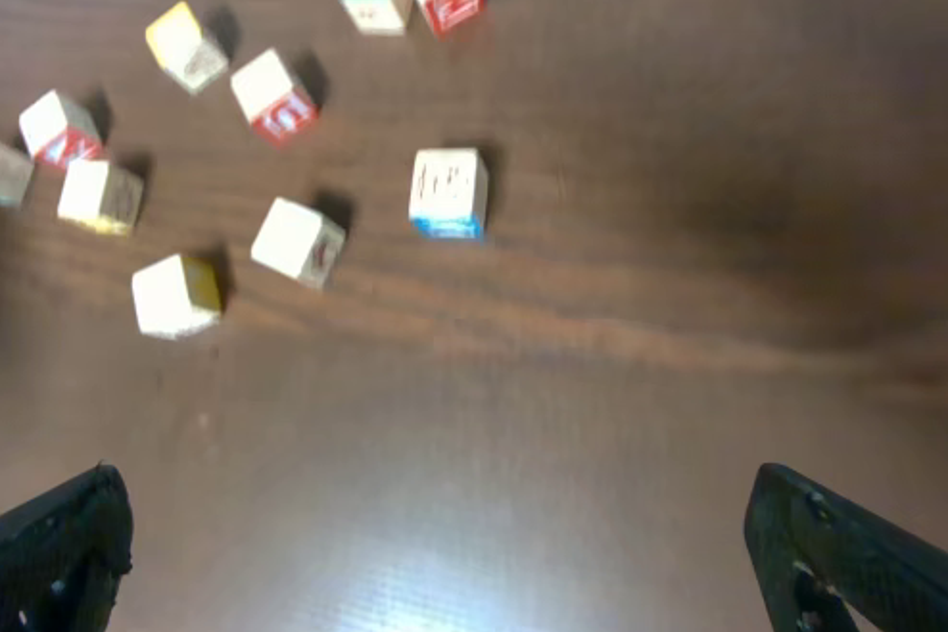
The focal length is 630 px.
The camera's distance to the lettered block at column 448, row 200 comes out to 27.9 cm.
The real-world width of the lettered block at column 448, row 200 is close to 3.4 cm.
